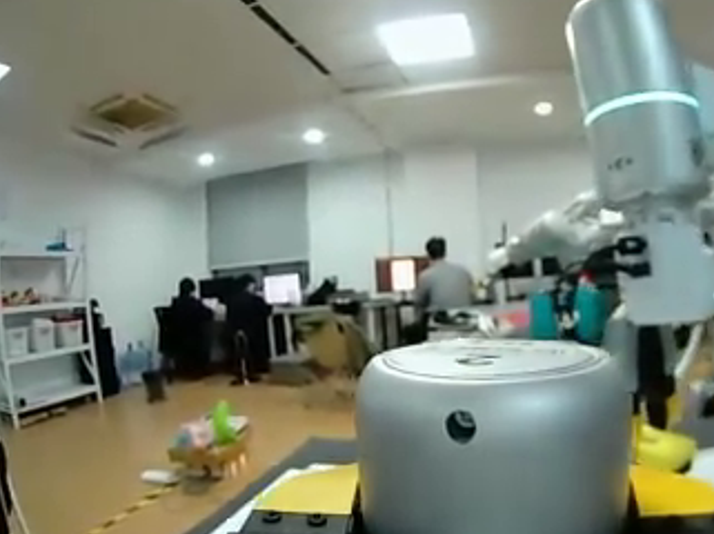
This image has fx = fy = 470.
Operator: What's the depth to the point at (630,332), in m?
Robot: 0.326 m
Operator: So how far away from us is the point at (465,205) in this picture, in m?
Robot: 4.726 m
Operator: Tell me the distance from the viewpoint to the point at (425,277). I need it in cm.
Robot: 396.8 cm
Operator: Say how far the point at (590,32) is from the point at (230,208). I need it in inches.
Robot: 221.5 in
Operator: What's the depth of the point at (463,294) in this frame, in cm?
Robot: 375.3 cm
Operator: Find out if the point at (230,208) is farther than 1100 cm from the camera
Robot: No
